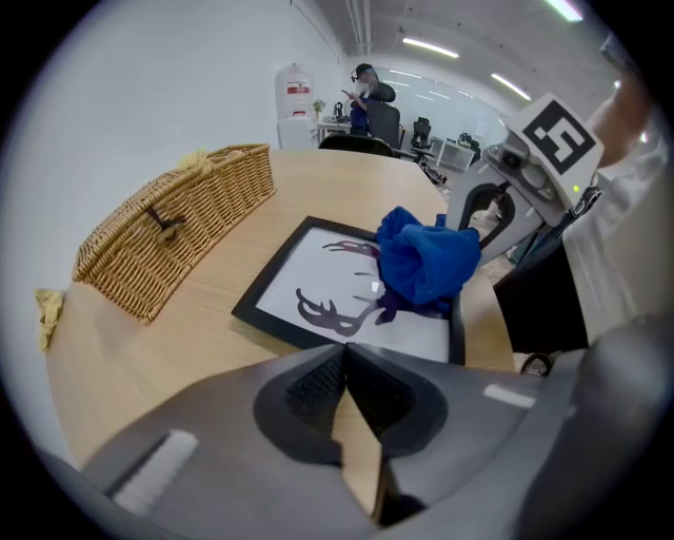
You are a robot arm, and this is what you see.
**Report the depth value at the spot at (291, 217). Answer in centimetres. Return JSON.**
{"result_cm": 22.6}

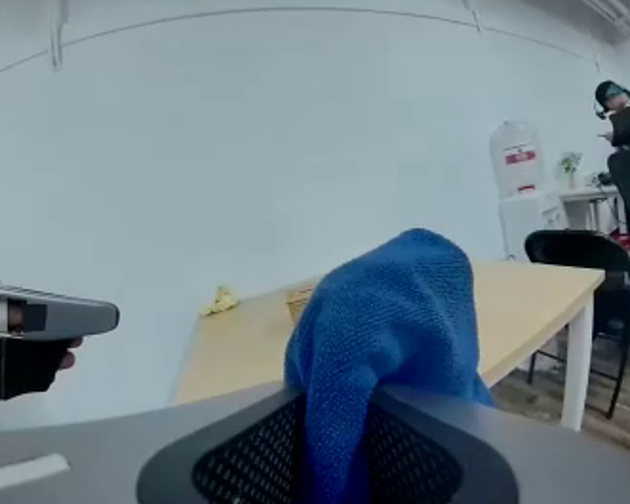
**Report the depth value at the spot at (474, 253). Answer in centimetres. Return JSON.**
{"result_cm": 163.0}

